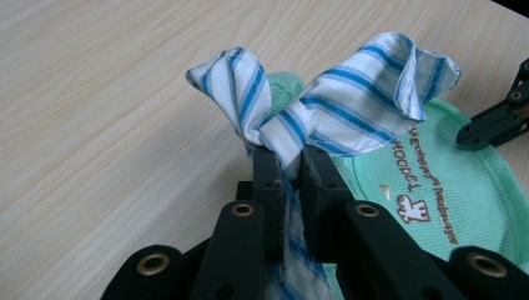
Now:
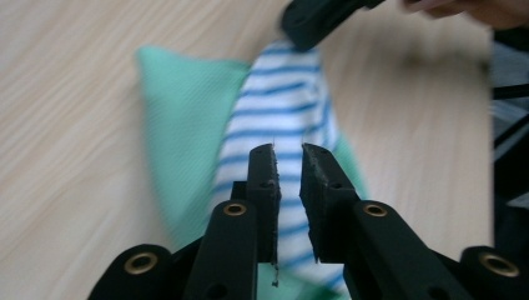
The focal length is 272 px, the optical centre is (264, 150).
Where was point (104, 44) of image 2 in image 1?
[292, 51]
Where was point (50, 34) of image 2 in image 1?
[256, 39]
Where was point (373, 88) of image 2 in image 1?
hidden
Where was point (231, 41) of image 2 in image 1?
hidden
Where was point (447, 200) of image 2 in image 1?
out of view
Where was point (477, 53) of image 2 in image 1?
out of view
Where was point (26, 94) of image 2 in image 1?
hidden
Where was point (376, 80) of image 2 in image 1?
hidden
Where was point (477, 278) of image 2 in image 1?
on the gripper
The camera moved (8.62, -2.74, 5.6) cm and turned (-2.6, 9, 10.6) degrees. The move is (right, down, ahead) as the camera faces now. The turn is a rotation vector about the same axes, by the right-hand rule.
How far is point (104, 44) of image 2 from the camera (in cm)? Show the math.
In image 1: (292, 51)
Lens distortion: small
Corrected for the turn = (292, 51) rotated by (2.6, -9, -10.6) degrees = (229, 37)
Disparity in x = 229 − 104 = 125 px
Pixels from centre = 229 − 264 = -35 px
Depth = (focal length × move right − pixels from centre × move ahead) ÷ disparity = (272 × 8.62 − (-35) × 5.6) ÷ 125 = (2344.64 − (-196)) ÷ 125 = 2540.64 ÷ 125 = 20.3 cm
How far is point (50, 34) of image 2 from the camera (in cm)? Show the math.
In image 1: (256, 39)
Lens distortion: small
Corrected for the turn = (256, 39) rotated by (2.6, -9, -10.6) degrees = (190, 29)
Disparity in x = 190 − 50 = 140 px
Pixels from centre = 190 − 264 = -74 px
Depth = (focal length × move right − pixels from centre × move ahead) ÷ disparity = (272 × 8.62 − (-74) × 5.6) ÷ 140 = (2344.64 − (-414.4)) ÷ 140 = 2759.04 ÷ 140 = 19.7 cm
